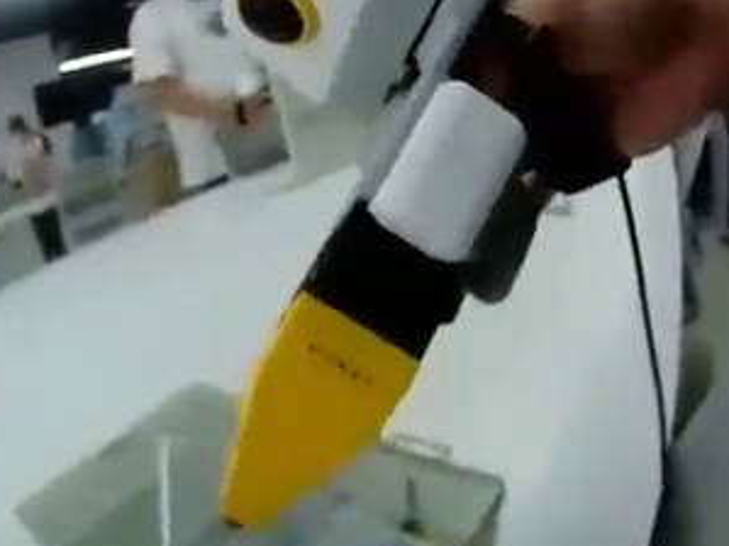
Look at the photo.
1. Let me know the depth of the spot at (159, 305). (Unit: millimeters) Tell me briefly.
Maybe 657 mm.
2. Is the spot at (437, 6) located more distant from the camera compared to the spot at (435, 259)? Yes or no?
Yes.
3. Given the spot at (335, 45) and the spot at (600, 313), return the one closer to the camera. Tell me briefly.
the spot at (335, 45)
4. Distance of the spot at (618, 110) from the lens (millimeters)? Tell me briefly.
About 146 mm from the camera.
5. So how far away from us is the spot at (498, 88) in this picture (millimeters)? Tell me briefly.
Estimated at 107 mm.
